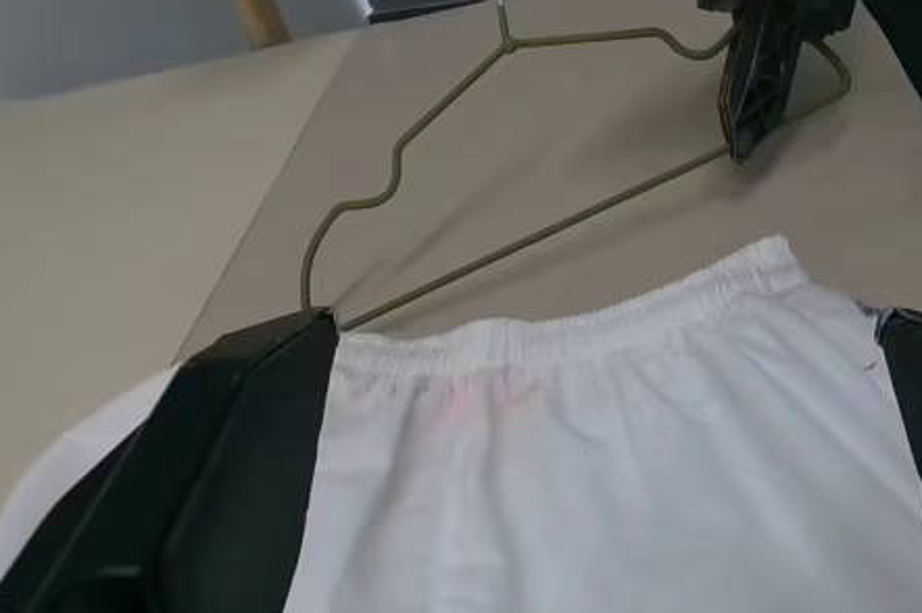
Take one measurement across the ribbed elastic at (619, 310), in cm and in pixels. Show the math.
True size ≈ 17.5 cm
Opposite edges: (361, 370), (799, 270)
Size in pixels = sqrt((799 - 361)^2 + (370 - 270)^2) = 449 px
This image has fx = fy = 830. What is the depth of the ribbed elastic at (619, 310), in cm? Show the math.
Distance from the camera = focal length * true size / size in pixels = 830 * 17.5 / 449 = 32.3 cm
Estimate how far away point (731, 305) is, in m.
0.308
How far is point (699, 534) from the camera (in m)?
0.249
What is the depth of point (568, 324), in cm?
33.2
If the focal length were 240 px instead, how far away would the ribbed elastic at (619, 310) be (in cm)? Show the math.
Distance from the camera = focal length * true size / size in pixels = 240 * 17.5 / 449 = 9.4 cm
